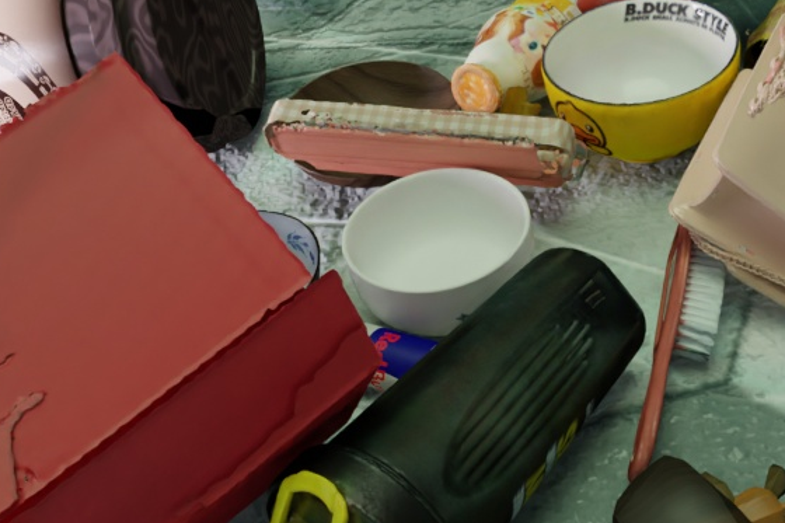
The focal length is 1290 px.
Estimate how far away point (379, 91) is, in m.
0.817
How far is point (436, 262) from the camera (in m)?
0.686
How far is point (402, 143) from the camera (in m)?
0.727
